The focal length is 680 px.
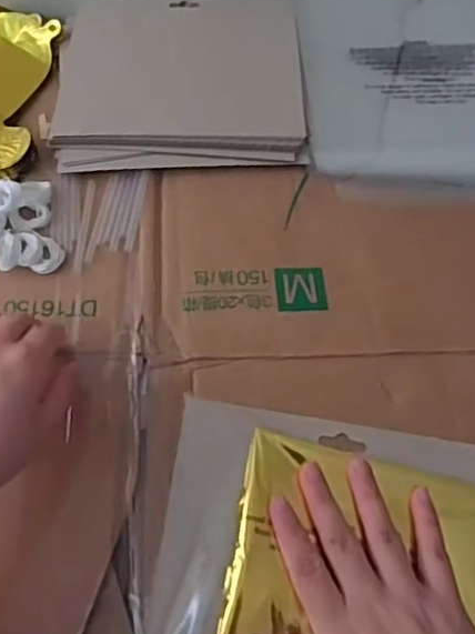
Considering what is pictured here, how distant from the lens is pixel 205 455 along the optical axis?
1.377 ft

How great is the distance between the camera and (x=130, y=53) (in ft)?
1.738

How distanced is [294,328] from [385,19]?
0.367 metres

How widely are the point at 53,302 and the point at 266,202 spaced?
172 millimetres

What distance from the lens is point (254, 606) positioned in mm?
391

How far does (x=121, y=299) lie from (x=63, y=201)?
95 mm

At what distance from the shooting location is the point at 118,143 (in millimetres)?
506

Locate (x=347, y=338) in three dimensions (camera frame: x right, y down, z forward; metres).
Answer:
(0.070, 0.011, 0.459)

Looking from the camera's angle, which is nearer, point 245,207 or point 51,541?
point 51,541

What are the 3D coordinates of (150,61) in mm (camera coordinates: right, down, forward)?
(-72, -211, 528)

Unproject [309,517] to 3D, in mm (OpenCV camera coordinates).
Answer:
(37, 107, 399)

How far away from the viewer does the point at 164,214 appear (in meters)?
0.494

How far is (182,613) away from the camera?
392 mm

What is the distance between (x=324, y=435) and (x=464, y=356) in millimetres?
104

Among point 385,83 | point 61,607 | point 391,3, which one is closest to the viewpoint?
point 61,607

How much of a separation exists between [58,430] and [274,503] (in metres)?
0.137

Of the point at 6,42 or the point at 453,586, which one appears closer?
the point at 453,586

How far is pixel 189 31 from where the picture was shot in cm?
54.6

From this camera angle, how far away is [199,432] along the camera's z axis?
42.5 centimetres

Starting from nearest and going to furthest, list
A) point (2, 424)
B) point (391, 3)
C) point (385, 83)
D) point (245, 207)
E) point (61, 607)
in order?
point (2, 424) → point (61, 607) → point (245, 207) → point (385, 83) → point (391, 3)

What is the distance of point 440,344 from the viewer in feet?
1.487

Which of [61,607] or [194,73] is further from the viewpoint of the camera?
[194,73]

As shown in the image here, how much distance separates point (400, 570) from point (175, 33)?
42.4 cm
